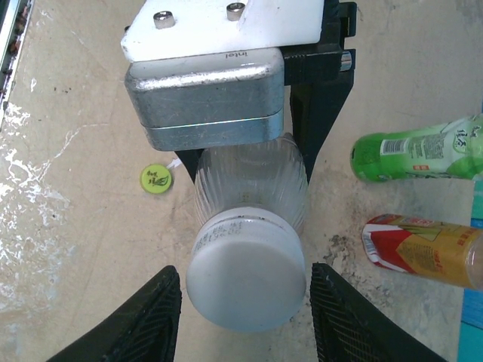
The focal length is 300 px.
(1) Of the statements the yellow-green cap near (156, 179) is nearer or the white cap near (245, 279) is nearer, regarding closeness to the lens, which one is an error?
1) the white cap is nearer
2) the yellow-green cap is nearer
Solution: 2
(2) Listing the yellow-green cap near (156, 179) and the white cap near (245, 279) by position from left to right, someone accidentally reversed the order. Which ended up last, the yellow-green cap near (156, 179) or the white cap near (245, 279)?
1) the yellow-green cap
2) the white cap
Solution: 1
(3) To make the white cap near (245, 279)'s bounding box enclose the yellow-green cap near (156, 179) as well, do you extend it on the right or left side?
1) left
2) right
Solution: 1
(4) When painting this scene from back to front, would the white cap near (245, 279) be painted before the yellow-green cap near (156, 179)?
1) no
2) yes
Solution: 1
